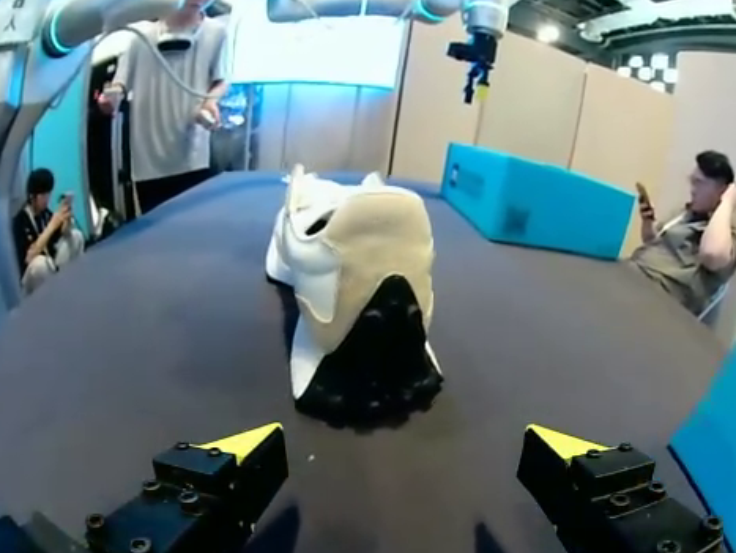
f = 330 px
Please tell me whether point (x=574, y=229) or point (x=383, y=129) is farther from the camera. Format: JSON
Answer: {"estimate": "point (x=383, y=129)"}
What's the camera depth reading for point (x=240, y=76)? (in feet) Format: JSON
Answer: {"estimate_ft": 5.4}
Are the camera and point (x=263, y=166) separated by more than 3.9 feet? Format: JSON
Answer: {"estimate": true}
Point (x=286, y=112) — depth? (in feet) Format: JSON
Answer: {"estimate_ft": 6.6}
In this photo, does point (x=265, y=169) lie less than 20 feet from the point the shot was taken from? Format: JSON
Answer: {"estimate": true}
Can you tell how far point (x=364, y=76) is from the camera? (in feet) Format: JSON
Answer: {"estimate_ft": 5.7}
